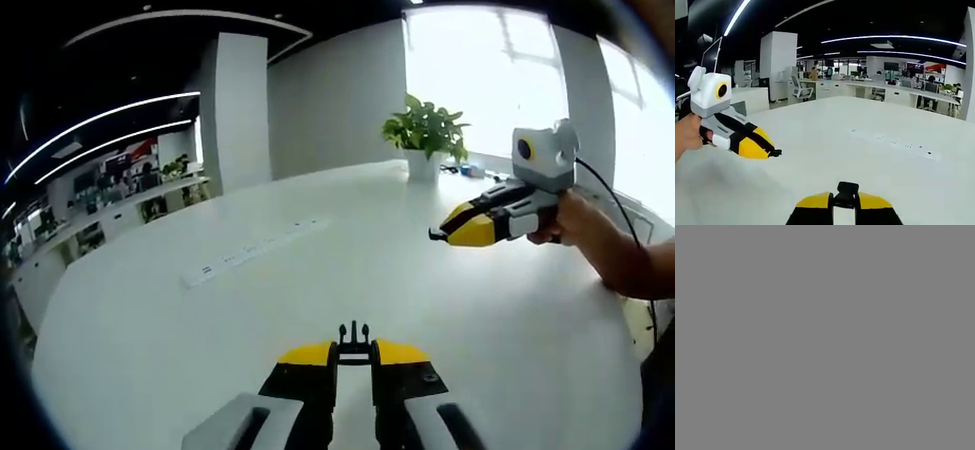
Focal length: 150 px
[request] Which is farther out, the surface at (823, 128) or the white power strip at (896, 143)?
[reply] the surface at (823, 128)
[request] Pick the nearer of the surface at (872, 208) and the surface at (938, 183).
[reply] the surface at (872, 208)
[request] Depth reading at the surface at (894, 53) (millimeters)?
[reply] 4725 mm
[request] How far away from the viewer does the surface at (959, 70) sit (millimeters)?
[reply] 3520 mm
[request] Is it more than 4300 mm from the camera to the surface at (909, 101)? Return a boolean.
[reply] false
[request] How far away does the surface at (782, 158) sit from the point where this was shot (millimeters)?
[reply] 295 mm
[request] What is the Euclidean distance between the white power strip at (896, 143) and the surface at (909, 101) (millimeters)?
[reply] 1960 mm
